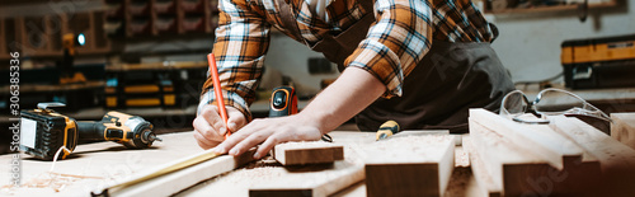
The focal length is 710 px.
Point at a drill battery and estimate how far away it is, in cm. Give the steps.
Location: (47, 134)
Opposite edges: (20, 127), (76, 140)
Span in pixels = sqrt((76 - 20)^2 + (140 - 127)^2) = 57 px
Actual span ≈ 10.3 cm
Depth = focal length * actual span / span in pixels = 710 * 10.3 / 57 = 128.3 cm
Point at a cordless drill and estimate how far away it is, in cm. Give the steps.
Location: (71, 131)
Opposite edges: (20, 131), (160, 139)
Span in pixels = sqrt((160 - 20)^2 + (139 - 131)^2) = 140 px
Actual span ≈ 25.5 cm
Depth = focal length * actual span / span in pixels = 710 * 25.5 / 140 = 129.3 cm
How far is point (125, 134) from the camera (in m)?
1.394
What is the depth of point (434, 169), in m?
0.813
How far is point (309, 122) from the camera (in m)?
1.161
